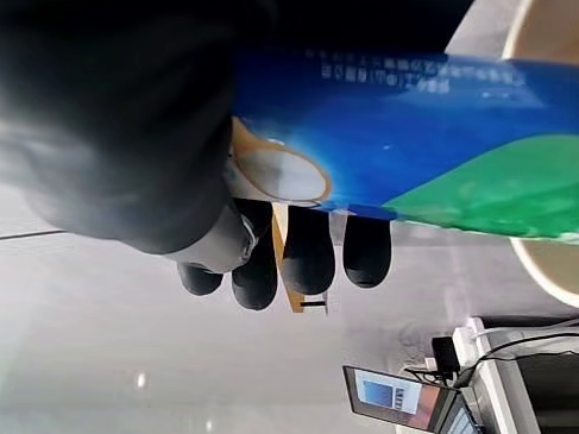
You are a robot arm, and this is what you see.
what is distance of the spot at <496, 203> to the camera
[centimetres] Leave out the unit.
9.2
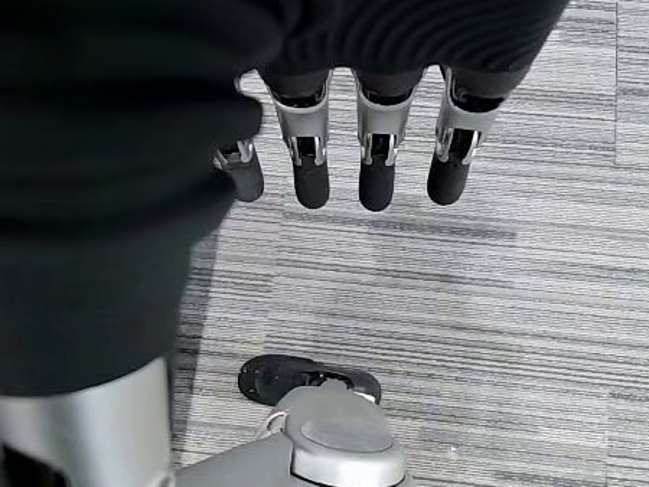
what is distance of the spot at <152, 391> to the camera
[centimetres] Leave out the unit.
8.8
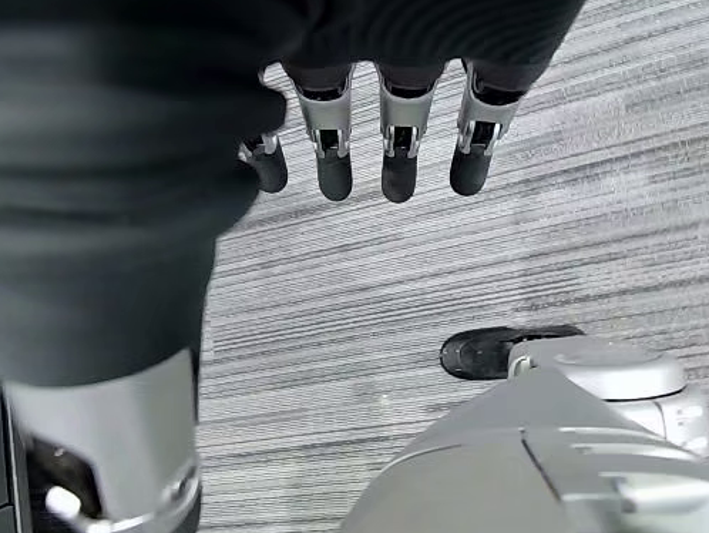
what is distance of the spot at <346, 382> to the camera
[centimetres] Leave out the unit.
63.8
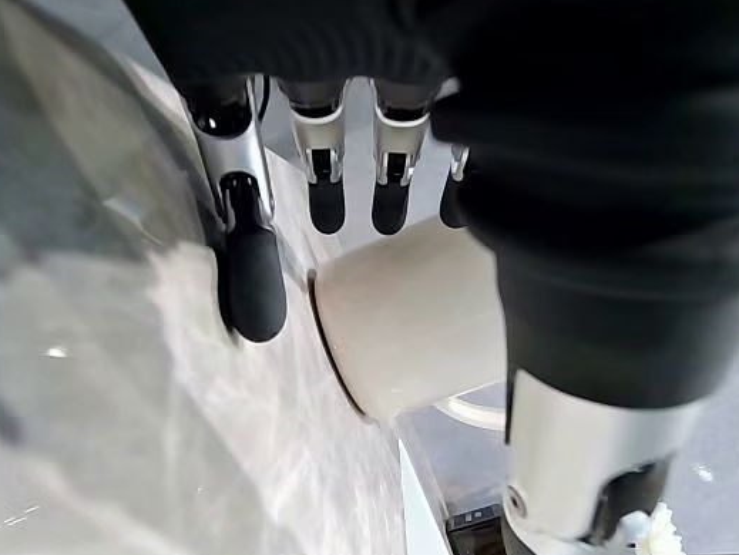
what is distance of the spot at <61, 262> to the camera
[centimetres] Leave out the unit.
7.0
